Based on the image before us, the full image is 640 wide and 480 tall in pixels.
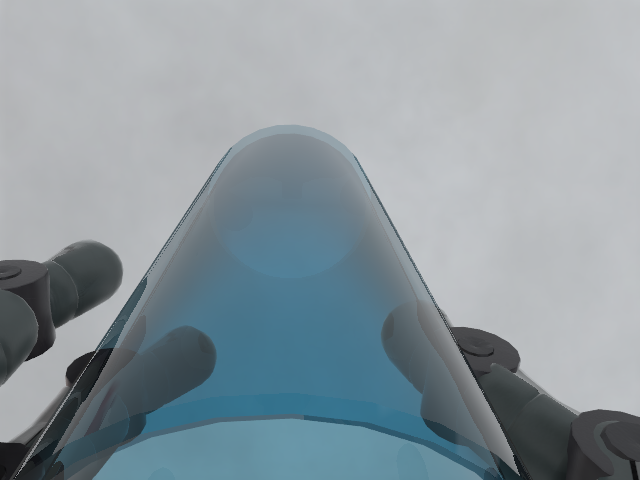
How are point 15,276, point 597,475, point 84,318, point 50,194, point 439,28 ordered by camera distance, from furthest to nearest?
point 84,318
point 50,194
point 439,28
point 15,276
point 597,475

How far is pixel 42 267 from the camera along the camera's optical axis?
0.330 feet

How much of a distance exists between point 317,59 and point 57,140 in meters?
0.171

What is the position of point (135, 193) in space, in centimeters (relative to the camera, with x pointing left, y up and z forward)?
(12.1, 3.1, 32.0)

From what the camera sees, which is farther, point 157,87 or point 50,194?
point 50,194

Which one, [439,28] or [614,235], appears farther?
[614,235]

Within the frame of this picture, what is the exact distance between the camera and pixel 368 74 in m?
0.298

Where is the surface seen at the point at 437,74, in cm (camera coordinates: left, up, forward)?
(-7.2, 10.1, 29.9)

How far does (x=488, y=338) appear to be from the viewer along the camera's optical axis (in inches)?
4.25

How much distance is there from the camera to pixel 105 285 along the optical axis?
11.4cm

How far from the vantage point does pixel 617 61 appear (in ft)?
0.977

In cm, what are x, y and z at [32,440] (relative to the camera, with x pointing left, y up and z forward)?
(5.0, -3.5, 8.5)

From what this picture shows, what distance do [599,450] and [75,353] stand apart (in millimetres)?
364

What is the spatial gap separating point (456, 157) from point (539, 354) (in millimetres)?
166

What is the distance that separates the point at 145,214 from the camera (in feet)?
1.066

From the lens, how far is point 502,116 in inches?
12.11

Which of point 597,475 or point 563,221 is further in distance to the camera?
point 563,221

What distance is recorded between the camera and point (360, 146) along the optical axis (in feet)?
1.025

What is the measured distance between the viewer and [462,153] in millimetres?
315

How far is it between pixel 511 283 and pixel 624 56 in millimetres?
158

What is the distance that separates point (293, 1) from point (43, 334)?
24.7cm

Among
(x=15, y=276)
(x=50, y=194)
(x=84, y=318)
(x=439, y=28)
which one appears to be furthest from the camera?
(x=84, y=318)

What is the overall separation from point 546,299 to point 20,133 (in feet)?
1.213
